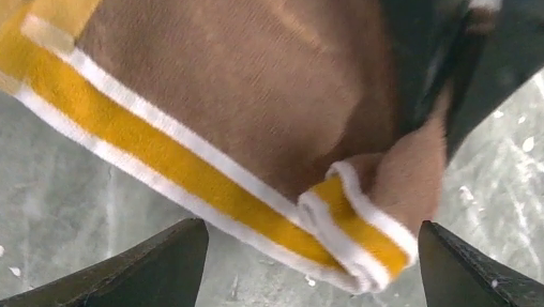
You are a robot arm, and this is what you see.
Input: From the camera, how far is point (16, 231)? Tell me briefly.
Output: From the lens, point (16, 231) is about 18.2 cm away.
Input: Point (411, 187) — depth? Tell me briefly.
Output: The range from the camera to point (411, 187) is 16.5 cm.
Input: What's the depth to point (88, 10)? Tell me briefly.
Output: Point (88, 10) sits 15.8 cm from the camera.
